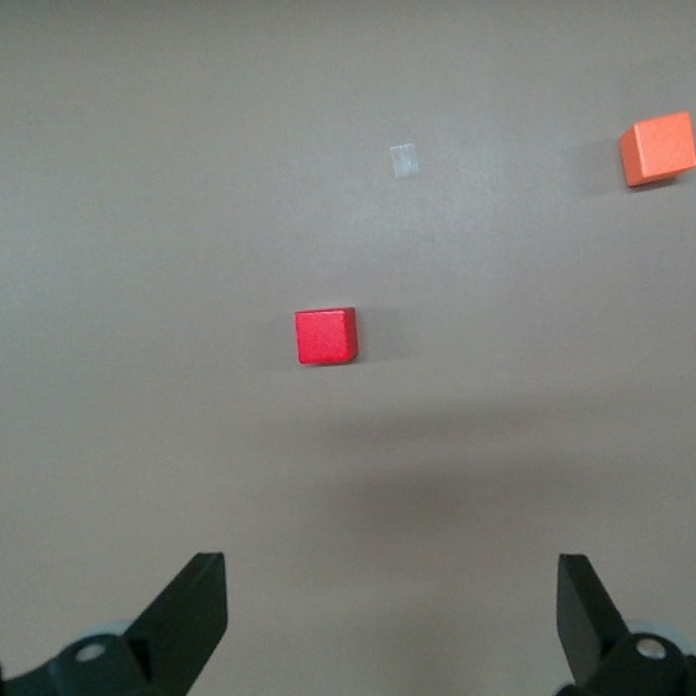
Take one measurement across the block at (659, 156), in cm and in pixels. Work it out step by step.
Real size ≈ 5.4 cm
Edges: (652, 119), (664, 178)
Apparent size = √((664 - 652)² + (178 - 119)²) = 60 px
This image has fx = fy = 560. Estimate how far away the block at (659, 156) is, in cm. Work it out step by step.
Depth = focal length × real size / apparent size = 560 × 5.4 / 60 = 50.4 cm
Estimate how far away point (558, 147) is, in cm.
54.7
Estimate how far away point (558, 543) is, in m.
0.590
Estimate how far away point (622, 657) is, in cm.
10.4
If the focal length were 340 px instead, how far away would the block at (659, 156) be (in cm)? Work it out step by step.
Depth = focal length × real size / apparent size = 340 × 5.4 / 60 = 30.6 cm
